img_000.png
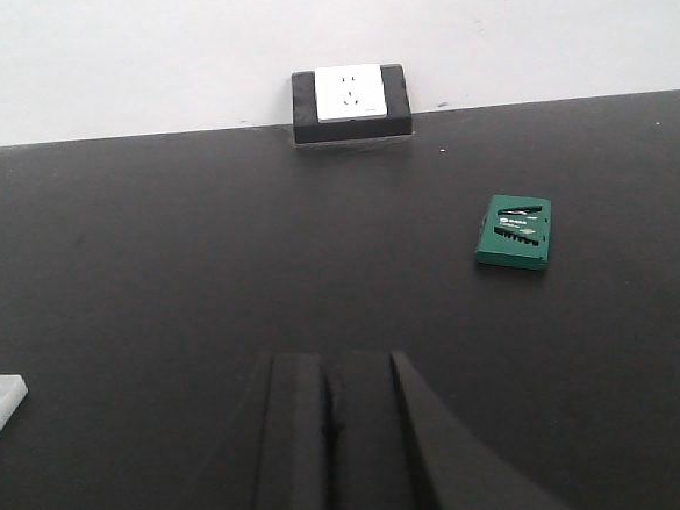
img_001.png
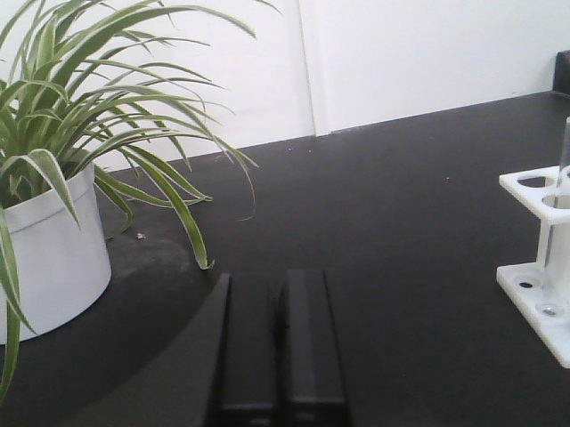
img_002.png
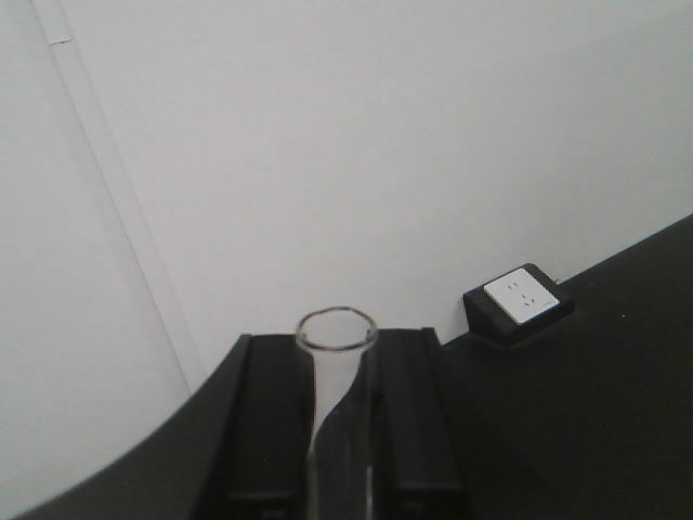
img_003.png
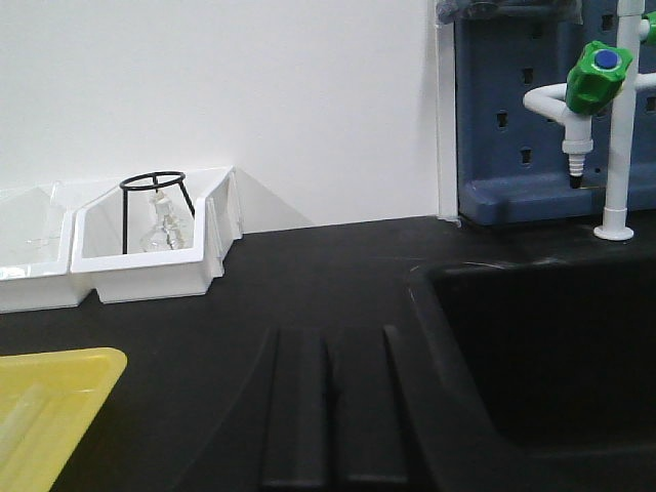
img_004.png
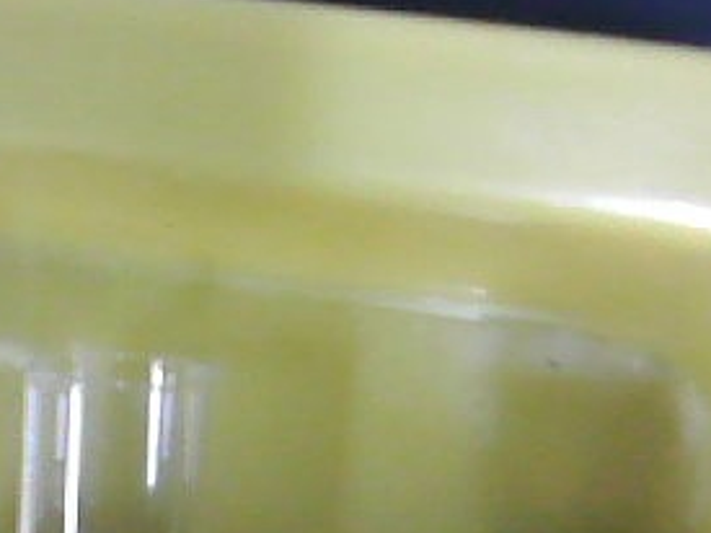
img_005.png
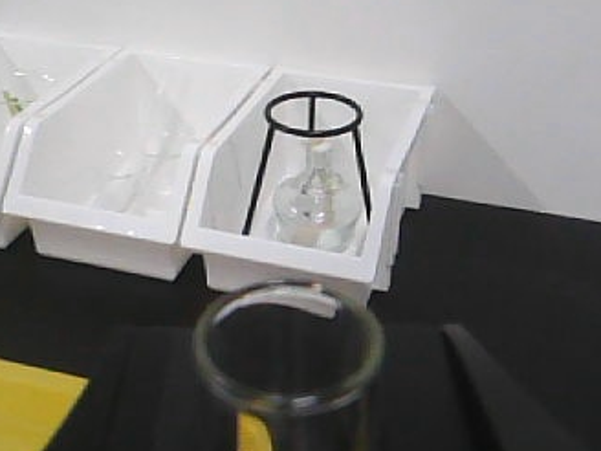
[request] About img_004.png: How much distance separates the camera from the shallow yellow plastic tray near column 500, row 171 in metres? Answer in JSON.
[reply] {"result_m": 0.103}
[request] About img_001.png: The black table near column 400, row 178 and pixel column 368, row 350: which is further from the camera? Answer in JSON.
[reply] {"result": "black table near column 400, row 178"}
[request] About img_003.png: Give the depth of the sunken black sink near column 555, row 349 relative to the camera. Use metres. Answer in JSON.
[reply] {"result_m": 0.626}
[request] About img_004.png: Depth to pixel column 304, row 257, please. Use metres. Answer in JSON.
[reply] {"result_m": 0.122}
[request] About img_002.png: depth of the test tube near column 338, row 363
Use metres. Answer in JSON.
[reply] {"result_m": 0.096}
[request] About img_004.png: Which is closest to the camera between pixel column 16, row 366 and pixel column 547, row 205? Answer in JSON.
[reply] {"result": "pixel column 547, row 205"}
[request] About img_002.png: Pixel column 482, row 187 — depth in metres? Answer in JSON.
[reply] {"result_m": 0.866}
